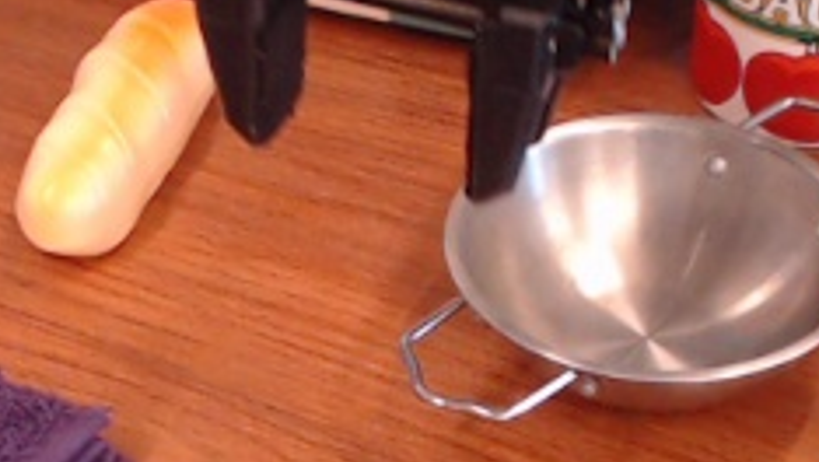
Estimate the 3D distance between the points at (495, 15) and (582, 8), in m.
0.018
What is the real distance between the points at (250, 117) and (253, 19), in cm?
2.6
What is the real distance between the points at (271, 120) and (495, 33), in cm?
6.9
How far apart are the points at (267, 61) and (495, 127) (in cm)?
5.6
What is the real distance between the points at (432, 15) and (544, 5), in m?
0.028
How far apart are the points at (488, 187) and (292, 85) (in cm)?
5.8
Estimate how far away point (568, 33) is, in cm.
43.5
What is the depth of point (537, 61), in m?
0.431
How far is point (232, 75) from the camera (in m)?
0.463
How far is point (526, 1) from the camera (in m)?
0.428
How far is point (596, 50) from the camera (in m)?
0.435
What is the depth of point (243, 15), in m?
0.450
